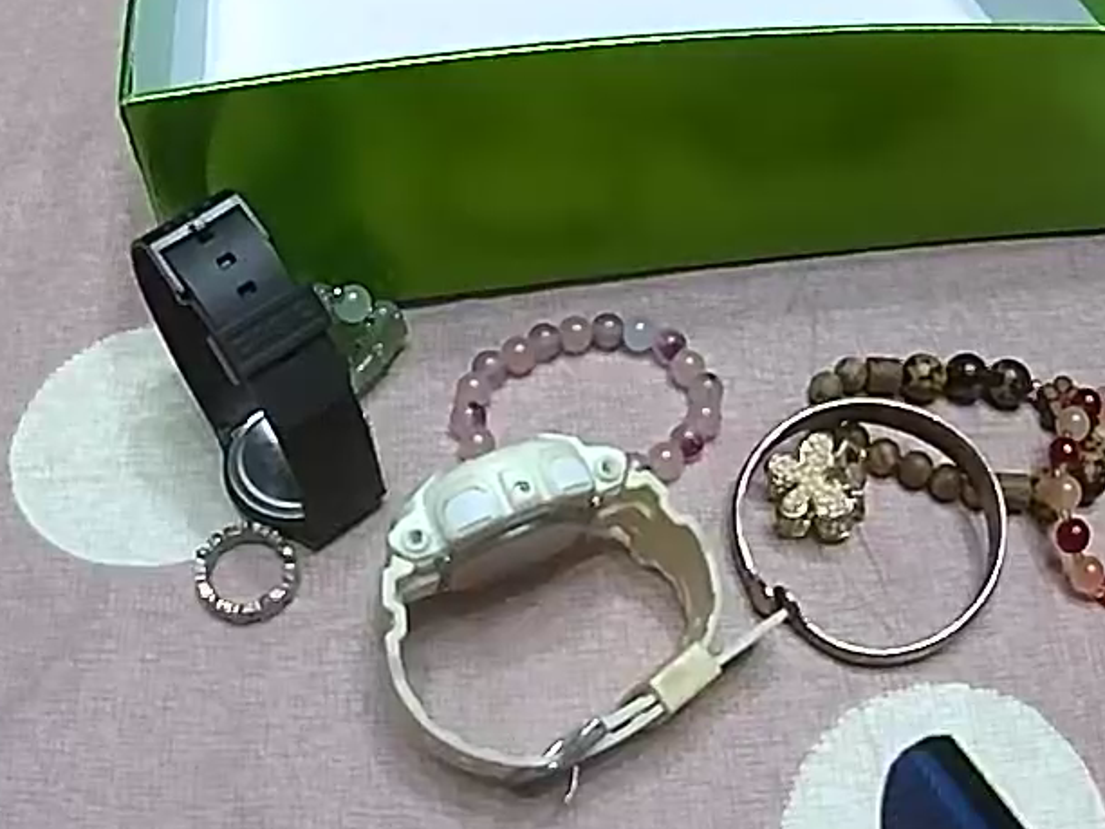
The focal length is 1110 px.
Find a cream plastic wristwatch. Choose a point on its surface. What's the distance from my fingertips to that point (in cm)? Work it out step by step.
Where the fingertips would meet: at (418, 716), depth ≈ 13.1 cm
Cream plastic wristwatch: at (506, 508), depth ≈ 19.3 cm
Forward = object depth − fingertip depth = 19.3 − 13.1 = 6.2 cm
Right of the fingertips ≈ 1.5 cm
Down from the fingertips ≈ -2.1 cm
Distance = √(forward² + right² + down²) = √(6.2² + 1.5² + (-2.1)²) = 6.7 cm
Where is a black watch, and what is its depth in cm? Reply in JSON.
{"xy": [255, 345], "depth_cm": 19.9}
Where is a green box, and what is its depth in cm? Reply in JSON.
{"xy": [535, 2], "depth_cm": 34.4}
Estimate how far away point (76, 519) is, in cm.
24.3
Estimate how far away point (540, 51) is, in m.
0.214
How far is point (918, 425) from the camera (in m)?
0.233
